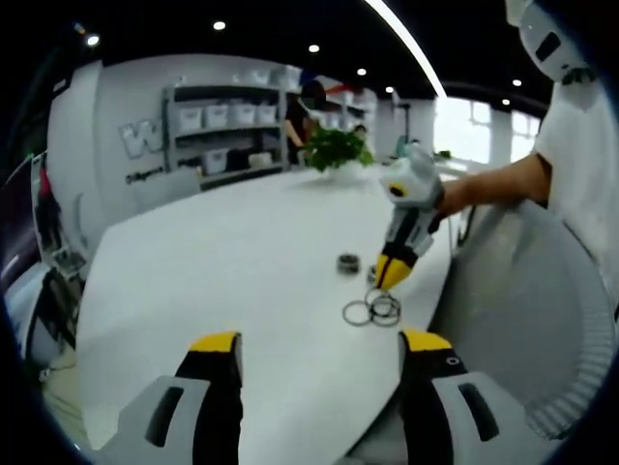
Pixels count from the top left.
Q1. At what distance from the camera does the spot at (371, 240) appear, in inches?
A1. 18.2 inches

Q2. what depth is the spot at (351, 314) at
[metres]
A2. 0.269 metres

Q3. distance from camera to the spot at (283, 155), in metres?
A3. 2.504 metres

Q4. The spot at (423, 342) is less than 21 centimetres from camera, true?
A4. yes

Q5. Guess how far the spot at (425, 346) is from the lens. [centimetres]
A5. 8.3 centimetres

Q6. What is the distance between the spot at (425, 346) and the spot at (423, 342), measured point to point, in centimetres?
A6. 0.4 centimetres

